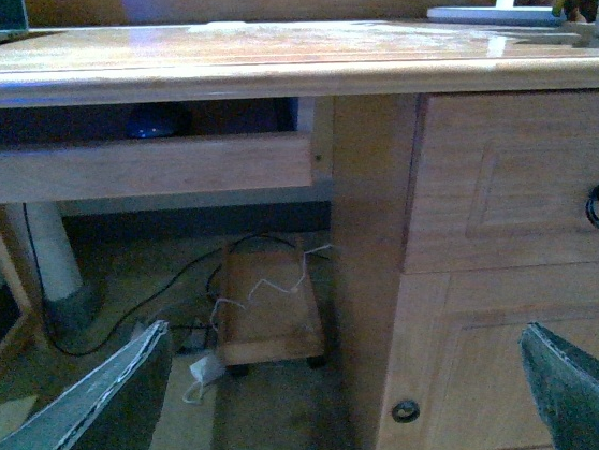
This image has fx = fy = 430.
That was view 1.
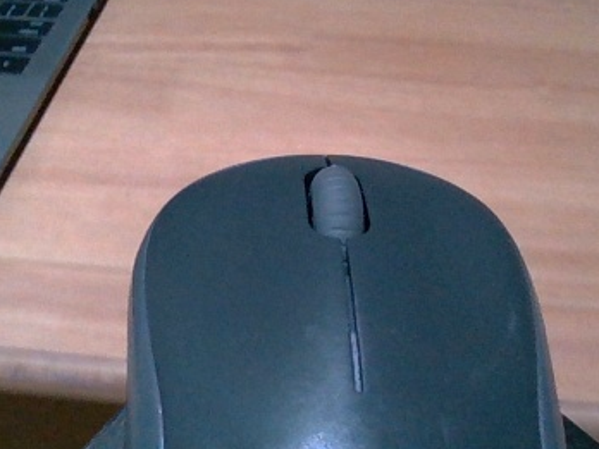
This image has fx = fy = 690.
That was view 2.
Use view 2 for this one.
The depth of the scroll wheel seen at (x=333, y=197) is 9.8 cm.
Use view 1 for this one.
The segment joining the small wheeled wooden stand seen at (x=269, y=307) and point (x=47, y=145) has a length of 80.1 cm.
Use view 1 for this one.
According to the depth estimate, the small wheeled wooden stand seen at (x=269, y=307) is 109.9 cm from the camera.
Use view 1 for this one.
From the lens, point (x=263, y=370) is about 104.9 cm away.
